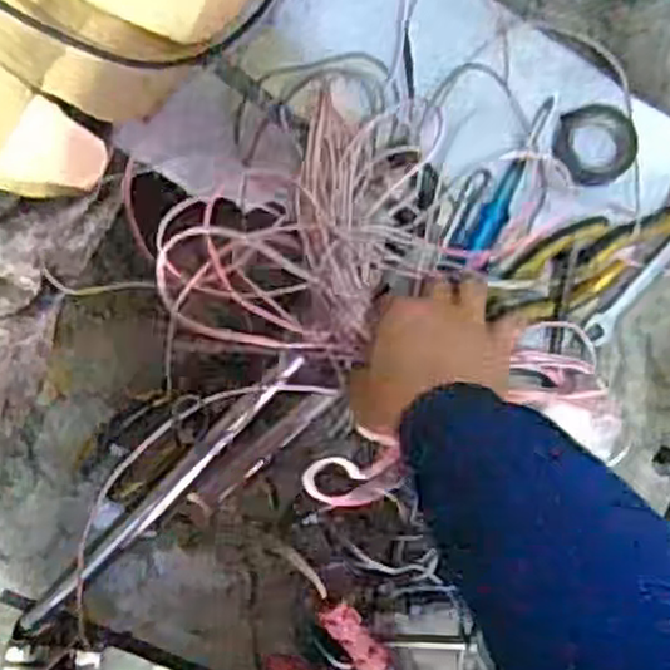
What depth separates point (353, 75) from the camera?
713 millimetres

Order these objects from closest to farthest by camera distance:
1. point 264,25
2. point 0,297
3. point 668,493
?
point 0,297
point 264,25
point 668,493

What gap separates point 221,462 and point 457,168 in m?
0.273

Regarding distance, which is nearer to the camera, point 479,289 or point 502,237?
point 479,289

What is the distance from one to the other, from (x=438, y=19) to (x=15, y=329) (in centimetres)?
37.9

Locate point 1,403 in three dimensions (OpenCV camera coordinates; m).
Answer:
(-0.224, 0.046, 0.637)

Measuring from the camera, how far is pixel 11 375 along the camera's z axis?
641 millimetres

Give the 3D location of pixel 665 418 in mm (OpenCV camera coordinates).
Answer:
(242, 63, 754)

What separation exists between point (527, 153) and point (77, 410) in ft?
1.255

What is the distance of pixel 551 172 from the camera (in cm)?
74.4

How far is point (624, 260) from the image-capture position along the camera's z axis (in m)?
0.739

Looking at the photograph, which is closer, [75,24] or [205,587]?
[75,24]

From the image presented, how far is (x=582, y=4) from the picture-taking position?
30.65 inches

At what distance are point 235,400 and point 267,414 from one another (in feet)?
0.089

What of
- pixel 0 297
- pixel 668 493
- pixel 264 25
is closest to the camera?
pixel 0 297

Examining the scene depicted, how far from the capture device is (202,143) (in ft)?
2.181

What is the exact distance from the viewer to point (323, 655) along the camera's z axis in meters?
0.678

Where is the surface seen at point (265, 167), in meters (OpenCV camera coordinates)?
(-0.049, -0.114, 0.675)

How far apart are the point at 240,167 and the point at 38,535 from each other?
0.306 metres

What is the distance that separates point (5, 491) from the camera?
0.682 meters

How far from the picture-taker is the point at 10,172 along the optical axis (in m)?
0.611

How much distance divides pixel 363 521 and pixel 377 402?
14.8 centimetres

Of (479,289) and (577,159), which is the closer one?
(479,289)
